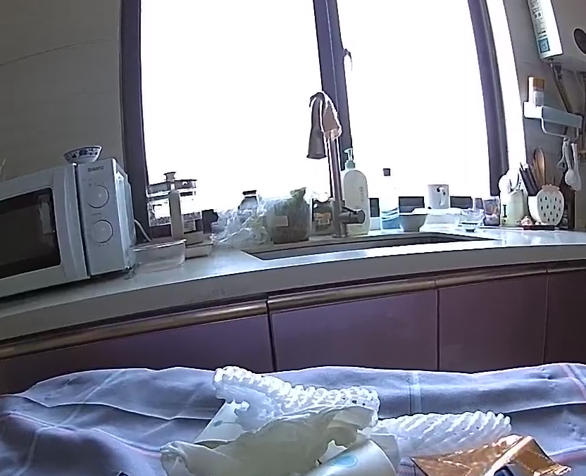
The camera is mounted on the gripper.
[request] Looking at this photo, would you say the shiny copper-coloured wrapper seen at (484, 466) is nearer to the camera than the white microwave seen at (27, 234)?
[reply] yep
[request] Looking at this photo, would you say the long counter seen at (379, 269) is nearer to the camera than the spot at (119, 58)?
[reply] yep
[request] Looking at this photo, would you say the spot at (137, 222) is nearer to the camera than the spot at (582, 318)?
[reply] nope
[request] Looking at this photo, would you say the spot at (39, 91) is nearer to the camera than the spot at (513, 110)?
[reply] yep
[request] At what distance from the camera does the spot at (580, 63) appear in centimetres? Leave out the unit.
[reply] 152.6
